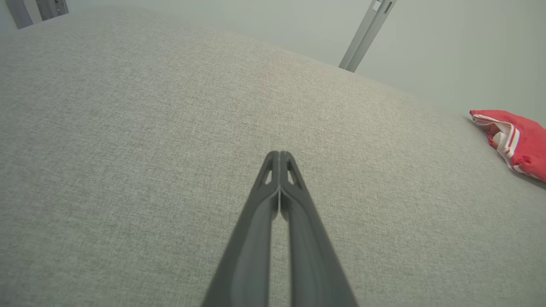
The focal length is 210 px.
1. From the camera, how far is the point at [324, 47] in inches? Digits only.
28.7
2. From the camera, how far is the point at [429, 193] in inches? Digits only.
9.0
3. From the camera, how far is the point at [473, 42] in inches? Digits only.
27.2
4. From the camera, how far is the point at [198, 155] in inches? Digits only.
7.1
5. From the camera, how far is the point at [66, 212] in inches? Digits only.
5.1
6. From the camera, how far is the point at [147, 36] in inches? Digits only.
11.7
7. please estimate depth for the point at [352, 184]
I need it in inches. Digits only.
8.2
8. need distance the point at [352, 184] to the point at [147, 36]
I need it in inches. Digits only.
13.6
